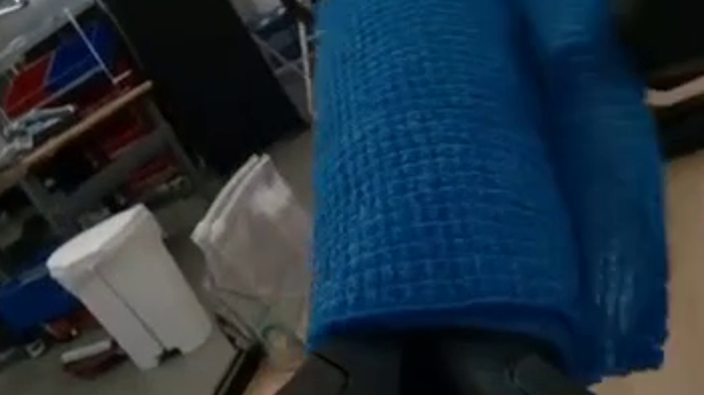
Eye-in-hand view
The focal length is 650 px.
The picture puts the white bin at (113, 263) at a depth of 252 cm.
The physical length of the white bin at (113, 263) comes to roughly 59 cm.
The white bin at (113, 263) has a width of 37 cm.
